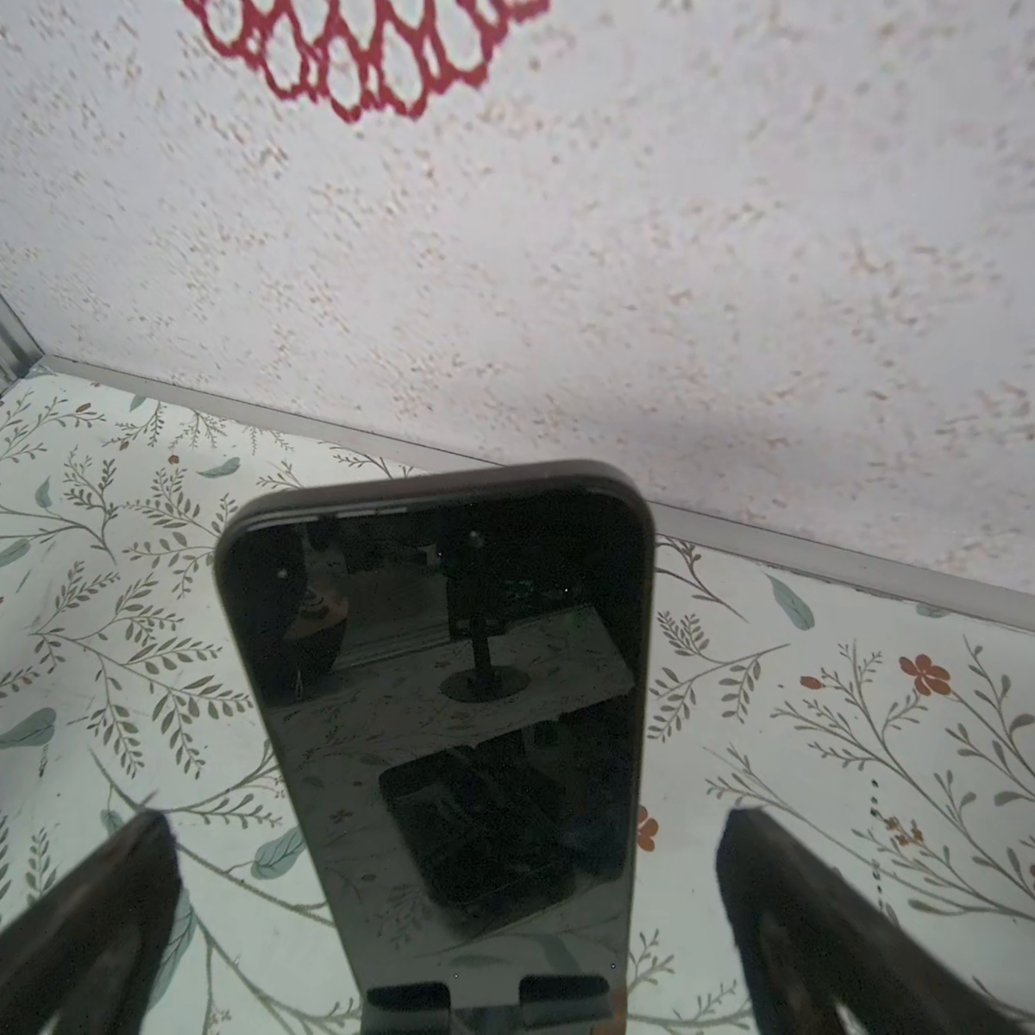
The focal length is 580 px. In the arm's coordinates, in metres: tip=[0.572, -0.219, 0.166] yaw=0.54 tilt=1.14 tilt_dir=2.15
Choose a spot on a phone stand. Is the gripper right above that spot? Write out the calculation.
Phone stand: pixel (480, 1000)
Going straight down, the gripper lands at: (469, 891)
Error right in the picture ≈ -0.001 m
Error up in the picture ≈ -0.018 m
Picture right, in the arm's axes = (cos(yaw), sin(yaw)) = (cos(0.54), sin(0.54)) = (0.858, 0.514)
Picture up, in the arm's axes = (-sin(yaw), cos(yaw)) = (-0.514, 0.858)
Move = error right · picture right + error up · picture up = -0.001 · (0.858, 0.514) + (-0.018) · (-0.514, 0.858) = (0.008, -0.016) m
Goal = tip + move = (0.572, -0.219) + (0.008, -0.016) = (0.580, -0.235) m
Distance to move = √(0.008² + (-0.016)²) = 0.018 m
Lined up (within 0.02 m)? 0.018 < 0.02, so yes
